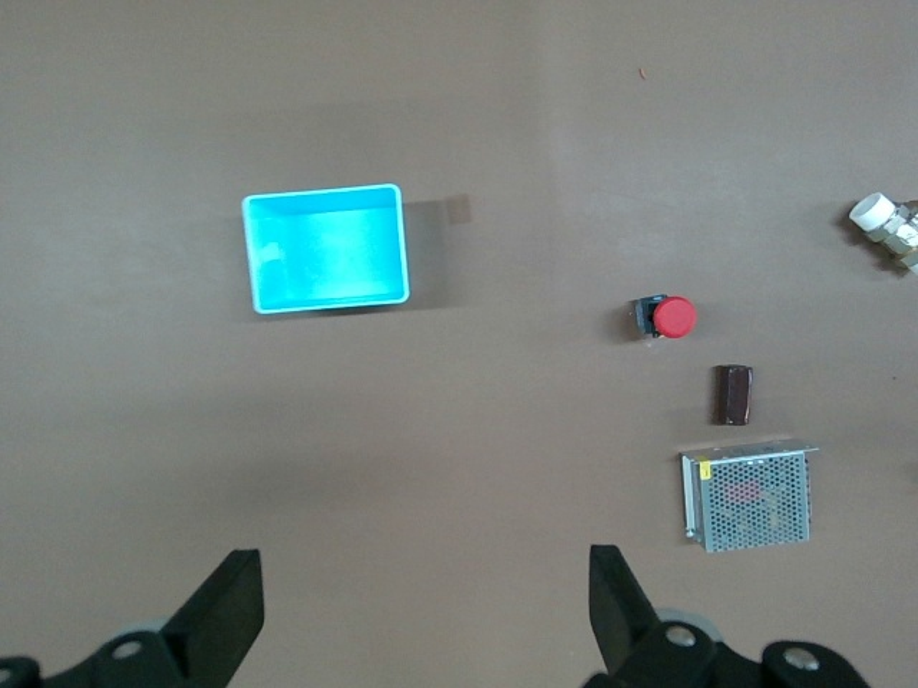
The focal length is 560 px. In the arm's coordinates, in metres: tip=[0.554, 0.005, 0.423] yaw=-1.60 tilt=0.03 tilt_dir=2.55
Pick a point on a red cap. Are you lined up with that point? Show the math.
Red cap: pixel (674, 316)
Where the gripper would land: (460, 363)
Offset right in the picture ≈ 0.199 m
Offset up in the picture ≈ 0.050 m
Picture right, in the arm's axes = (cos(yaw), sin(yaw)) = (cos(-1.60), sin(-1.60)) = (-0.029, -1.000)
Picture up, in the arm's axes = (-sin(yaw), cos(yaw)) = (1.000, -0.029)
Move = offset right × picture right + offset up × picture up = 0.199 × (-0.029, -1.000) + 0.050 × (1.000, -0.029) = (0.044, -0.200) m
Target = tip + move = (0.554, 0.005) + (0.044, -0.200) = (0.598, -0.195) m
Length of the move = √(0.044² + (-0.200)²) = 0.205 m
Lined up (within 0.02 m)? 0.205 ≥ 0.02, so no
